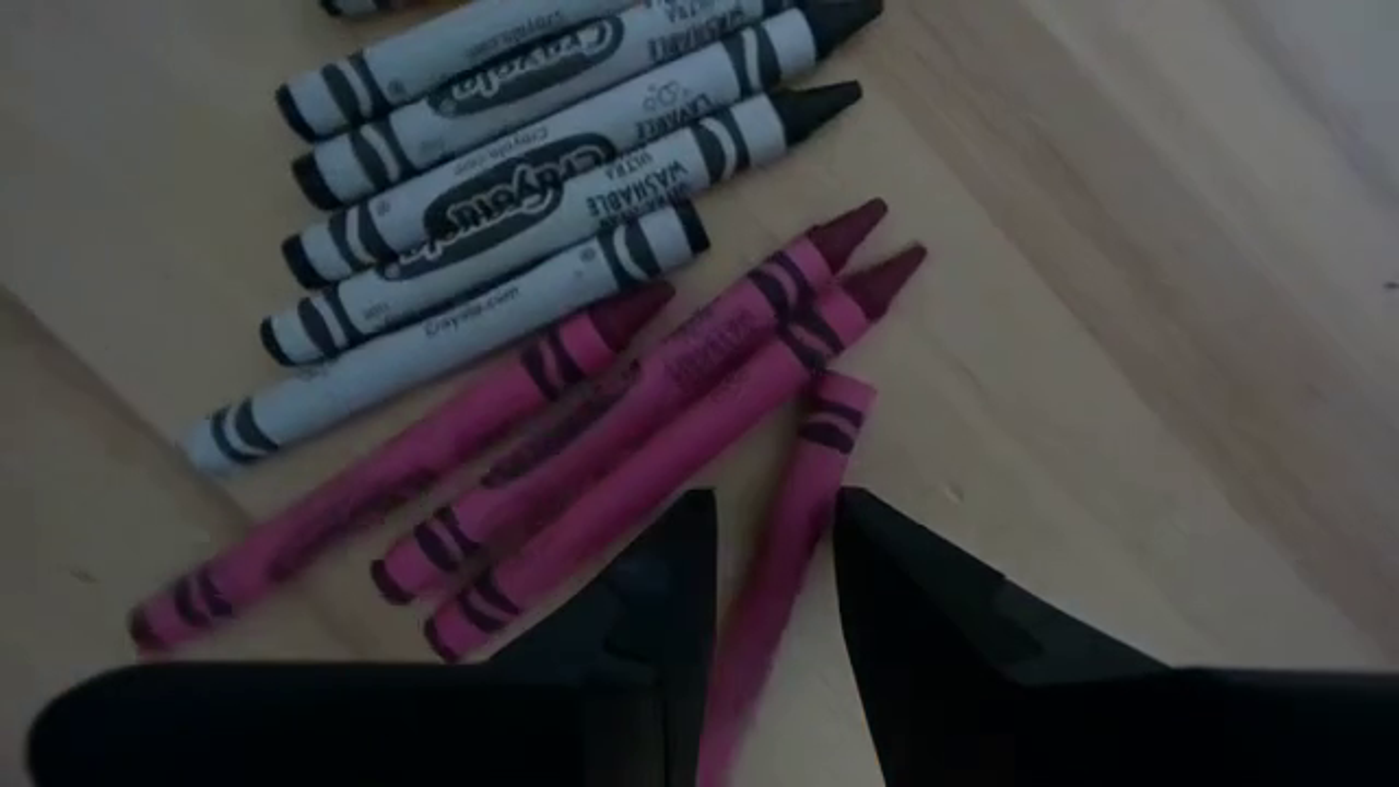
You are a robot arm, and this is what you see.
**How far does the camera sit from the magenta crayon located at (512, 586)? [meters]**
0.100 m.

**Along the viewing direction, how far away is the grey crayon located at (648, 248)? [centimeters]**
9.6 cm.

